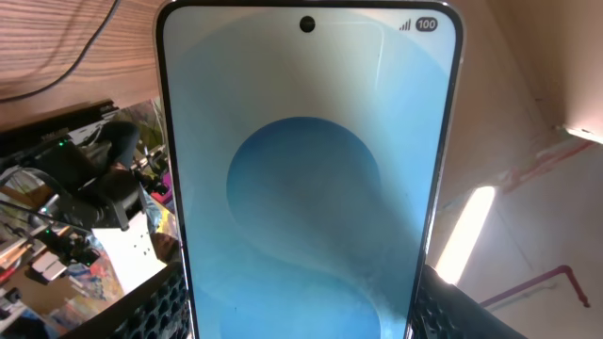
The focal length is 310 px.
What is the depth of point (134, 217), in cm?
44.9
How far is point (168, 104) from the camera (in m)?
0.07
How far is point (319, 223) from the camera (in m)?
0.08
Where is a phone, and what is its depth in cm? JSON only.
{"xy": [308, 83], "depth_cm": 7.1}
